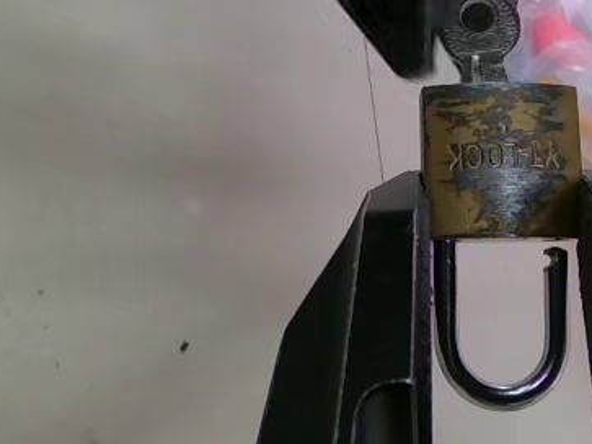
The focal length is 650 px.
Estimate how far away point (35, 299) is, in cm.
17.4
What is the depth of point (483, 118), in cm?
10.0
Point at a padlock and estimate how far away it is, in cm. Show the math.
Pixel: (499, 141)
Endpoints: (422, 162), (578, 159)
Apparent size = √((578 - 422)² + (162 - 159)²) = 156 px
Physical size ≈ 2.5 cm
Depth = focal length · physical size / apparent size = 650 · 2.5 / 156 = 10.4 cm
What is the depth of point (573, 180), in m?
0.100
